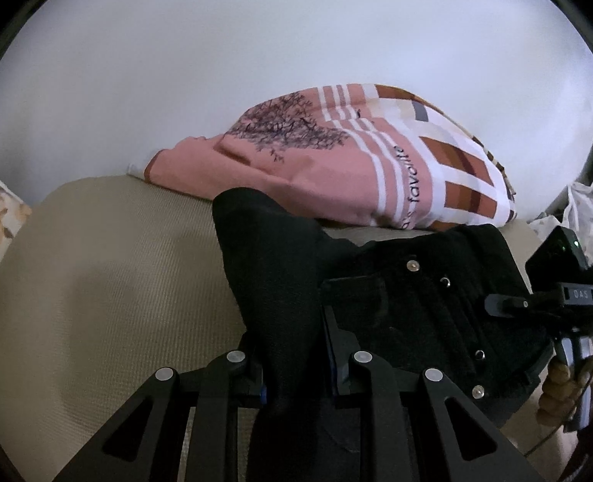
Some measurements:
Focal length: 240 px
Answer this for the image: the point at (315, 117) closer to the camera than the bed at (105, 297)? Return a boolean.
false
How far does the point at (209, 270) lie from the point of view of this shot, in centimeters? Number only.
19.8
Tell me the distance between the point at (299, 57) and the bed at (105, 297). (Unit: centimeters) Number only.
41.2
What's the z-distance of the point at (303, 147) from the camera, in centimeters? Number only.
23.8
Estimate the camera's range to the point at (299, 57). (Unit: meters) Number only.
0.294
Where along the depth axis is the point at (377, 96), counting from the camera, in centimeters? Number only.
32.8
